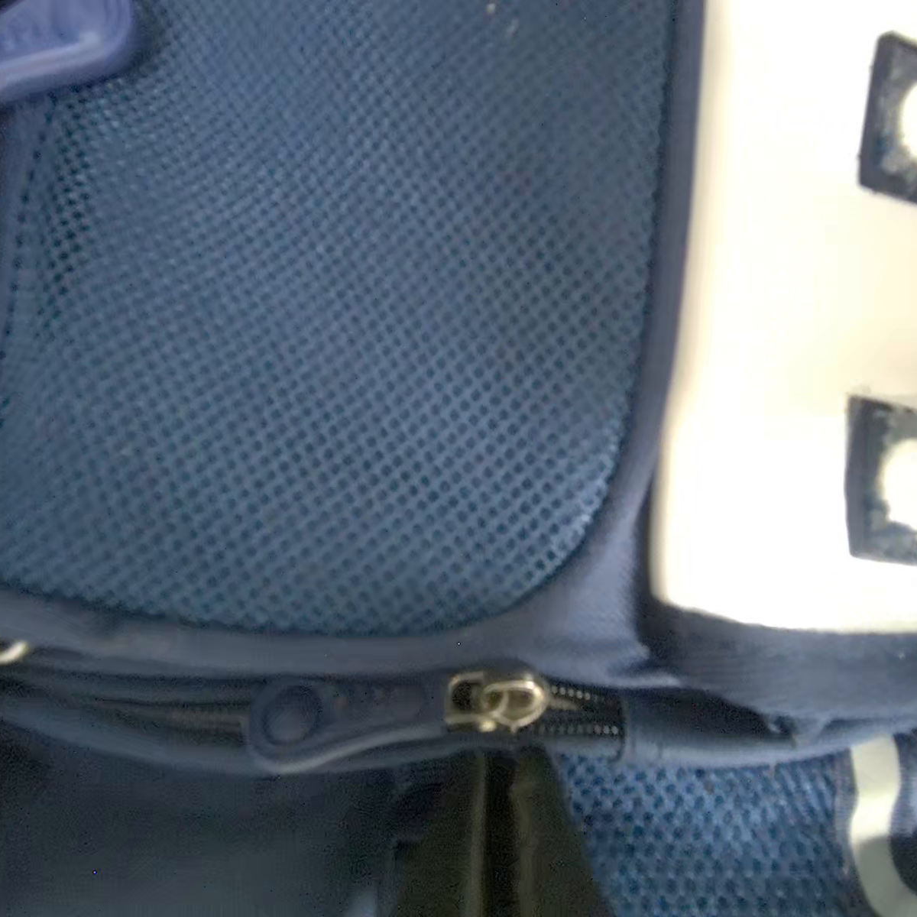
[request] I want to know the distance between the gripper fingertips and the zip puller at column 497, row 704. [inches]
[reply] 0.6 inches.
